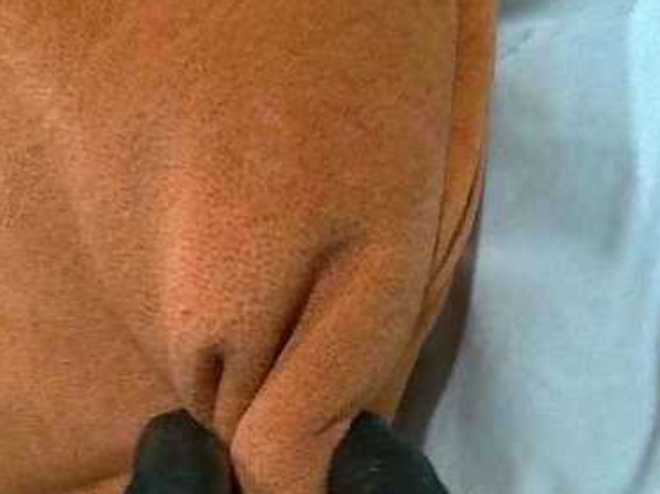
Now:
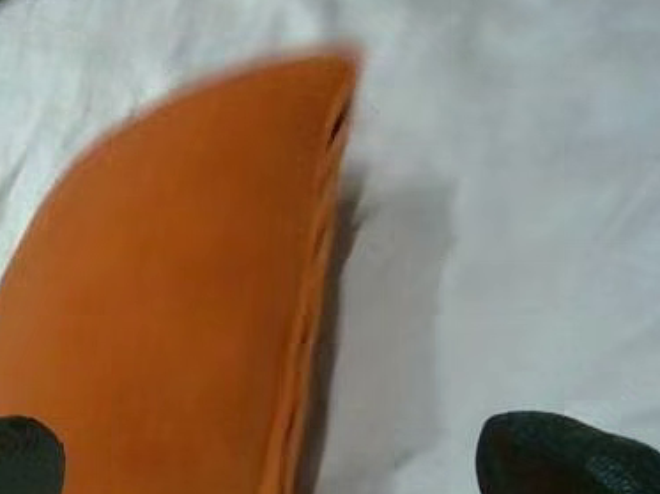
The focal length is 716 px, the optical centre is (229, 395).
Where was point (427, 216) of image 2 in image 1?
out of view
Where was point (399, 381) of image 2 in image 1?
out of view
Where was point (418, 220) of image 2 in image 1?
out of view
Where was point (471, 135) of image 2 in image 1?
out of view
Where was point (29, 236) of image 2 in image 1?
out of view
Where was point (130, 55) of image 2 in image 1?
out of view
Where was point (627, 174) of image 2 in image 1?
out of view
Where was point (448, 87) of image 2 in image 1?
out of view
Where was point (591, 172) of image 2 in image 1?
out of view
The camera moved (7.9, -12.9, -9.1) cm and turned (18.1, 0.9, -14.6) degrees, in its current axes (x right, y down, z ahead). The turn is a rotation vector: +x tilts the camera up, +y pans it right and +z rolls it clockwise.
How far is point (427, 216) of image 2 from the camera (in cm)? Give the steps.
Match in image 1: out of view, so can't triangulate
Depth ≈ 41.5 cm
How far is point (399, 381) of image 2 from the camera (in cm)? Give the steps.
Match in image 1: out of view, so can't triangulate
Depth ≈ 33.8 cm
